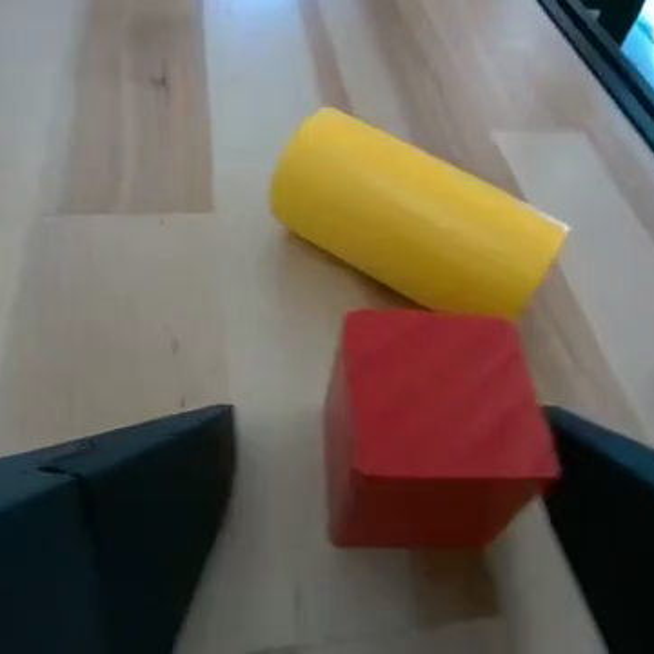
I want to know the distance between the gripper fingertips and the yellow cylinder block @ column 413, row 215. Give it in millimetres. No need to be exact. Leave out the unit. 44
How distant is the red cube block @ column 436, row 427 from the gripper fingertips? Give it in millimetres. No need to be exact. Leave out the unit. 27
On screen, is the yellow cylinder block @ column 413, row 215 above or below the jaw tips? above
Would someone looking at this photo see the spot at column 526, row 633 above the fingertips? no
